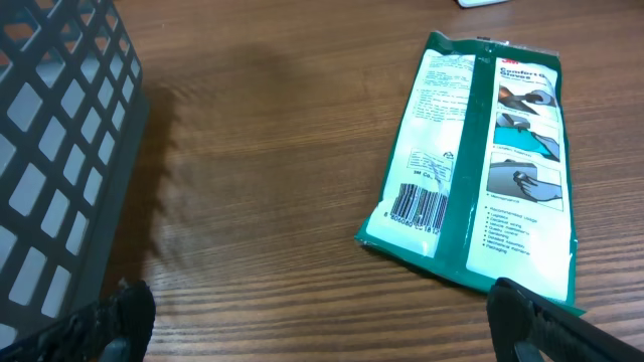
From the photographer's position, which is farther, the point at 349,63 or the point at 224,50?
the point at 224,50

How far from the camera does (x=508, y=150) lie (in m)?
0.26

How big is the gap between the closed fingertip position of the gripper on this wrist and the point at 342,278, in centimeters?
13.4

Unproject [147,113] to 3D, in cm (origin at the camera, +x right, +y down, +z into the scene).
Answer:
(-18.2, -7.1, 33.6)

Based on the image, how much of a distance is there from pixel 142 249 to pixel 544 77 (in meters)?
0.39

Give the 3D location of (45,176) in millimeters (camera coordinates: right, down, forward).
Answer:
(-154, -3, 179)

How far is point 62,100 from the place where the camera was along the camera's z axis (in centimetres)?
19.8

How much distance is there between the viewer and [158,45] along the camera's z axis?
1.426 feet

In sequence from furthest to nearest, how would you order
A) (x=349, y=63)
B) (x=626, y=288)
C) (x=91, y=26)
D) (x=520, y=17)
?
(x=520, y=17), (x=349, y=63), (x=91, y=26), (x=626, y=288)

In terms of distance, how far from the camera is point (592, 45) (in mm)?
359

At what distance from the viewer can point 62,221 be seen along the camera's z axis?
19.2cm

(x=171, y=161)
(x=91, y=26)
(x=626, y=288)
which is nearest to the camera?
(x=626, y=288)

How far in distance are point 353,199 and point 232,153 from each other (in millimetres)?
123

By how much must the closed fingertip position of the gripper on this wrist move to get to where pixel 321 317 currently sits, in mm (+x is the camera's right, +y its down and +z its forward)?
(-1, 54, 115)

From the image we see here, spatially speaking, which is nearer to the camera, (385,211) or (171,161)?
(385,211)

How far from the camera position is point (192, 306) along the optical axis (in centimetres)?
22.1

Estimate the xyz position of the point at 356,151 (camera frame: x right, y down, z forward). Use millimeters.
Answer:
(29, -28, 293)

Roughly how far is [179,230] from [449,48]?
327mm

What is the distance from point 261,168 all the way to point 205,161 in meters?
0.06

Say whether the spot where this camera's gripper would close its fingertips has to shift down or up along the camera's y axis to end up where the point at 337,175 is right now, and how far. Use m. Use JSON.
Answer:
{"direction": "up", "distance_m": 0.039}

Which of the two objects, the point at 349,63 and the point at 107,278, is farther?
the point at 349,63

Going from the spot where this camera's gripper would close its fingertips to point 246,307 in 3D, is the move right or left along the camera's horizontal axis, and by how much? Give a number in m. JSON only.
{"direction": "left", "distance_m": 0.051}

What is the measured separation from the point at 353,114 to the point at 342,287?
0.17m

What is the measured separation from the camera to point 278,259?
237mm

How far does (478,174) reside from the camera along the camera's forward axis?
9.68 inches

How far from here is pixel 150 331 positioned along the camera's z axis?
0.09 m

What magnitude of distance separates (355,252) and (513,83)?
221 mm
